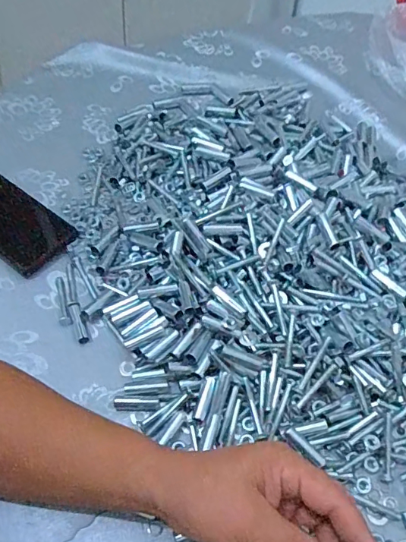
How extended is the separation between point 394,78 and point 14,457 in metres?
0.669

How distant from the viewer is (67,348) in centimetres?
43.7

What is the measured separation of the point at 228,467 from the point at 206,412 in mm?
114

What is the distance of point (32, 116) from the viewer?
63.1 cm

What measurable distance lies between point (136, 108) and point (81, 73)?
4.42 inches

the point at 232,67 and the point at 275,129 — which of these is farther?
the point at 232,67

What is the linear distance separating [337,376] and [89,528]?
247 millimetres

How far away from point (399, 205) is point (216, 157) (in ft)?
0.676

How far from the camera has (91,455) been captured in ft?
1.018

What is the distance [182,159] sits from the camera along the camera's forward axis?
1.864 ft

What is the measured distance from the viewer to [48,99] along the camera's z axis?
0.639 m

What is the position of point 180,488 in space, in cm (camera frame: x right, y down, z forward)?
(-1.4, 13.5, 27.9)

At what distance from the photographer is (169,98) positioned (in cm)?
66.3

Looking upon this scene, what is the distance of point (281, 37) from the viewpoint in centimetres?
78.1

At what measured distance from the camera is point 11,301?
1.503ft

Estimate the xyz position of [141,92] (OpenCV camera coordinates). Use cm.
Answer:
(-8.4, -23.1, 66.2)

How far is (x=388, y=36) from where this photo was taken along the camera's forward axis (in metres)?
0.723

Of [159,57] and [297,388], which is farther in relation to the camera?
[159,57]

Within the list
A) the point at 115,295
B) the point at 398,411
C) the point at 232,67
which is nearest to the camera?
the point at 398,411

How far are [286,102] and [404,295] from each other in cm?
33.9

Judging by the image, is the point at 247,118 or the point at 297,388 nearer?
the point at 297,388

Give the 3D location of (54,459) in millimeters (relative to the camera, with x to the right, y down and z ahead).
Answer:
(-104, 132, 309)

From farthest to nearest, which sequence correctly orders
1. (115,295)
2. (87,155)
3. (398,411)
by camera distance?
1. (87,155)
2. (115,295)
3. (398,411)
